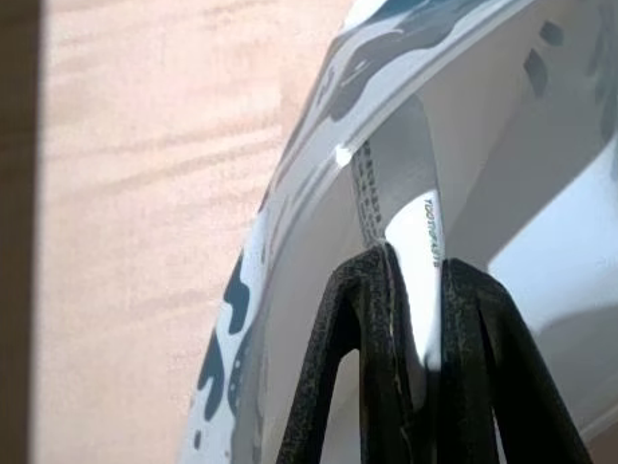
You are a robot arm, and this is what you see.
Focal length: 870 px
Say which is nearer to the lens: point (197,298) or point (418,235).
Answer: point (418,235)
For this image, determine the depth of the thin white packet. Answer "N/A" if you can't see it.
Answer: roughly 0.125 m
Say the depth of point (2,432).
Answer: roughly 0.265 m
